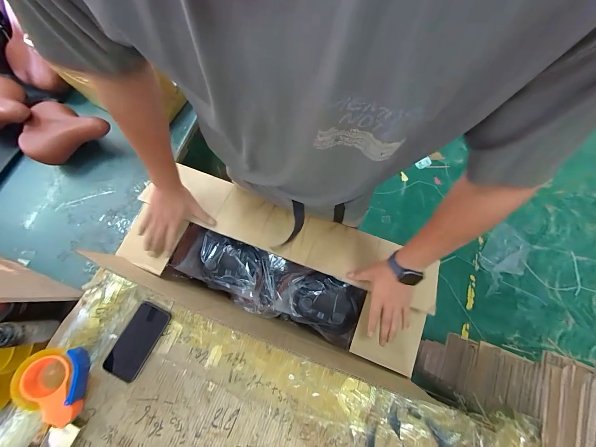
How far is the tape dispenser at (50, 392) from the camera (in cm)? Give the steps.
Opposite edges: (54, 348), (54, 427)
Real size ≈ 16.8 cm
Apparent size = 427 - 348 = 79 px
Focal length ≈ 260 px
Distance from the camera = focal length × real size / apparent size = 260 × 16.8 / 79 = 55.3 cm
